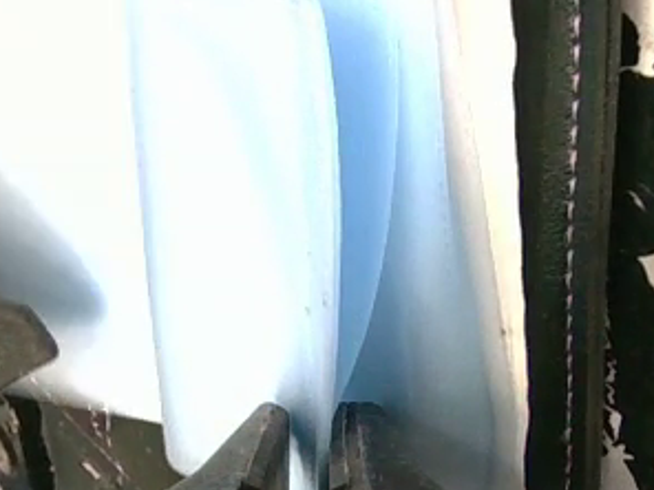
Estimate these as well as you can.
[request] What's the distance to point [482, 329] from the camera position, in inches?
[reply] Measured from the camera, point [482, 329] is 5 inches away.
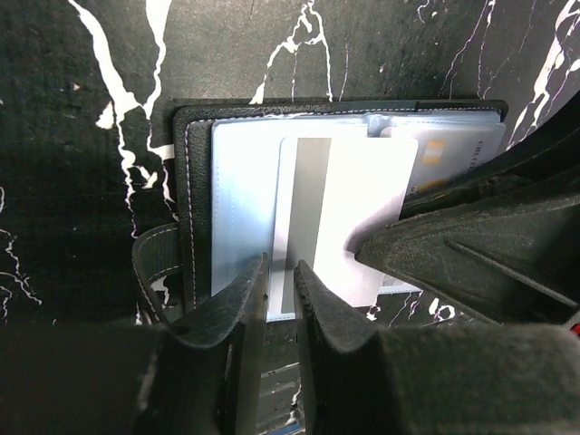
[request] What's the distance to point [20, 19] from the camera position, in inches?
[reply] Measured from the camera, point [20, 19] is 3 inches away.
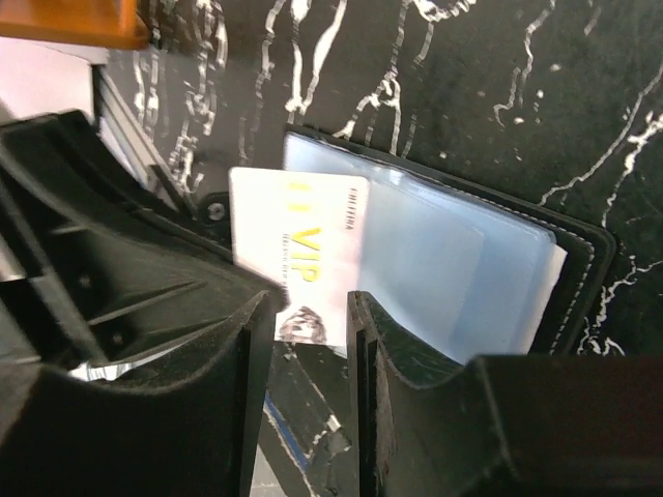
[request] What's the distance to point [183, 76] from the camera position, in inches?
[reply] Measured from the camera, point [183, 76] is 12 inches away.
